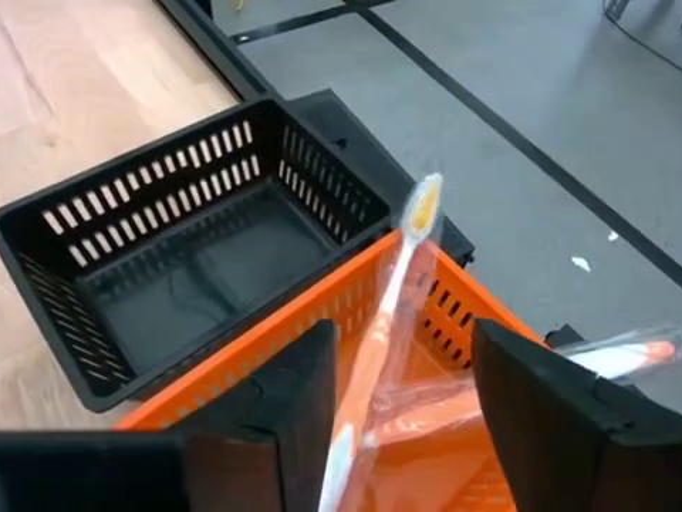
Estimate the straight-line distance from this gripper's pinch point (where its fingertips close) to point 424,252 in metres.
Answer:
0.10

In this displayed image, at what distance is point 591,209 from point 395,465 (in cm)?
146.4

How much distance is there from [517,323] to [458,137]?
1.49 meters

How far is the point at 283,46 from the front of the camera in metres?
1.80

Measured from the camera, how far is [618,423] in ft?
0.19

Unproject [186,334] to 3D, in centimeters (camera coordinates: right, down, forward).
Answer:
(-7.8, 4.0, 23.7)

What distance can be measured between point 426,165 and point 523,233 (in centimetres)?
37.4

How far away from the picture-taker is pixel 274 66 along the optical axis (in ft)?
5.65

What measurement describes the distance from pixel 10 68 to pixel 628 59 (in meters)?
2.29

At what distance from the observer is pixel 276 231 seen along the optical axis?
0.28m

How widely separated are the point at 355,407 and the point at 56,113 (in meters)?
0.29

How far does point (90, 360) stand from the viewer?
7.32 inches

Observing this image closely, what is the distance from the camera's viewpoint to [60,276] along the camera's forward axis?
0.23m

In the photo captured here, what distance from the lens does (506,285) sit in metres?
1.25

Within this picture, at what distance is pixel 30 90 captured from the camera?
33.1 centimetres

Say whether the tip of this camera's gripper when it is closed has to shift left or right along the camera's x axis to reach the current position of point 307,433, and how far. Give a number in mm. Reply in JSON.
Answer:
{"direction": "left", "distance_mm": 20}

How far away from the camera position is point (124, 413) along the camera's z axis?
0.21 meters

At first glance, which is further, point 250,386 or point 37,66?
point 37,66

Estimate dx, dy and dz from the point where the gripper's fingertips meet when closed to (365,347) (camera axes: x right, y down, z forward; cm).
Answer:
(-0.4, 1.9, 8.5)

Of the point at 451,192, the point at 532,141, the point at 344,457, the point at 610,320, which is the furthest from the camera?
the point at 532,141

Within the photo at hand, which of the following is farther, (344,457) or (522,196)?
(522,196)

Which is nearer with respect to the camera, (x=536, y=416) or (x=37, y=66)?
(x=536, y=416)

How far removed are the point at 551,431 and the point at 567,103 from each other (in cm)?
195.8

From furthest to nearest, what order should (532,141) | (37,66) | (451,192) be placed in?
(532,141), (451,192), (37,66)

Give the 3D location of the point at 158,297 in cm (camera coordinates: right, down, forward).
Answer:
(-9.6, 2.2, 24.6)

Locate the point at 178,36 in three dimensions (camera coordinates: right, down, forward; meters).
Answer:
(-0.132, -0.179, 0.379)

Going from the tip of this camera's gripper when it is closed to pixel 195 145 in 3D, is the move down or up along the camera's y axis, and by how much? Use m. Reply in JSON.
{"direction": "up", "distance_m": 0.078}
